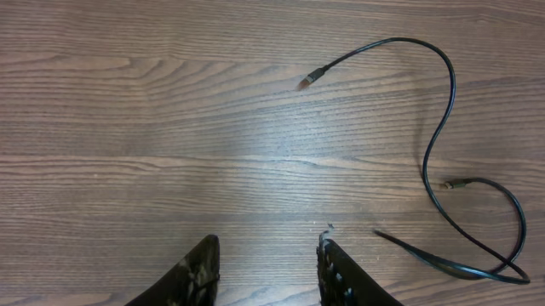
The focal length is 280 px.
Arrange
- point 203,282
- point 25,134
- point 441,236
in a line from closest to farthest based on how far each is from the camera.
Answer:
1. point 203,282
2. point 25,134
3. point 441,236

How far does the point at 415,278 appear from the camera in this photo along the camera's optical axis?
0.36 m

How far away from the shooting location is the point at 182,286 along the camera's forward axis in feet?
0.20

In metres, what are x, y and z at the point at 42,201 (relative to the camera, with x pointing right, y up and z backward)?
(-0.271, -0.057, -0.321)

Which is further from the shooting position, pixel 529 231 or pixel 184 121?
pixel 529 231

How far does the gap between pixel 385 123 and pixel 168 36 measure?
12.05 inches

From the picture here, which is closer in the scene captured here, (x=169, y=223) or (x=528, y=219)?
(x=169, y=223)

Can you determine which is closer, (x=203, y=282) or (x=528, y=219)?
(x=203, y=282)

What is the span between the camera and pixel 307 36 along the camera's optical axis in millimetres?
369

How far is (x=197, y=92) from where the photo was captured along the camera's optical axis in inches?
13.73

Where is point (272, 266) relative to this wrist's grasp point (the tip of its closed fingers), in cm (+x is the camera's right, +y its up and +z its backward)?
(0.1, -10.8, -25.1)

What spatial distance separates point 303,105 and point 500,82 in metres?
0.29

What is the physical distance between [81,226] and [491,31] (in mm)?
613

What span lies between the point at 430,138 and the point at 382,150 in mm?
72

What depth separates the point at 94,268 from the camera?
0.32 m

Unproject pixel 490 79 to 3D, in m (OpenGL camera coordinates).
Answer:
(0.313, 0.107, -0.395)

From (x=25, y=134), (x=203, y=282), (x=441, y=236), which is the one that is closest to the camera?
(x=203, y=282)

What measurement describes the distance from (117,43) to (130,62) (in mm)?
29

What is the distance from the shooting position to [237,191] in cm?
34.7

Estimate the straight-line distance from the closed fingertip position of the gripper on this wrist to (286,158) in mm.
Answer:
263

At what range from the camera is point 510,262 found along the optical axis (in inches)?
14.84

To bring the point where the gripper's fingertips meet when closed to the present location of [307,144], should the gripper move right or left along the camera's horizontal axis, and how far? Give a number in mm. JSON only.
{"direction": "right", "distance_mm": 46}

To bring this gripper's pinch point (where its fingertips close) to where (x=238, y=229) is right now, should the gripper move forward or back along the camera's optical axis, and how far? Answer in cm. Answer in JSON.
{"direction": "forward", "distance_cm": 24.9}

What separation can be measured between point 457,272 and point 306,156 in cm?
26.0

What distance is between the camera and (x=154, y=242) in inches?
13.08

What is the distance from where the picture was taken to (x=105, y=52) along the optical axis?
340 millimetres

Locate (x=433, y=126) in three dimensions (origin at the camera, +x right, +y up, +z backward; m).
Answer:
(0.221, 0.038, -0.381)
